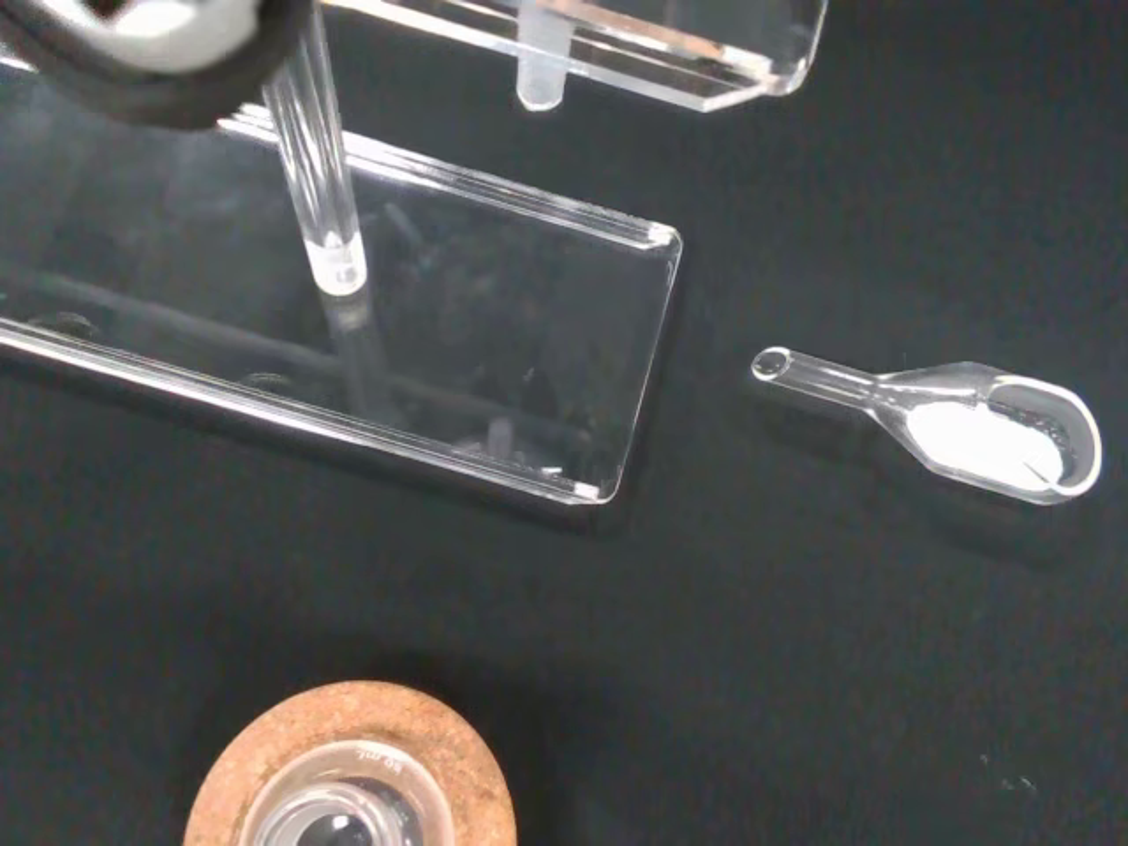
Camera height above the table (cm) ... 30.5
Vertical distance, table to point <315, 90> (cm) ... 9.3
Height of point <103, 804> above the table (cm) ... 0.0
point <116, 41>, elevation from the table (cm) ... 15.9
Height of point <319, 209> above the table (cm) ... 5.0
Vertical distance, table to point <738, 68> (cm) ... 18.3
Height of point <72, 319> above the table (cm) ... 0.0
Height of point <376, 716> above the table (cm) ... 1.9
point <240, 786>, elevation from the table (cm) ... 2.2
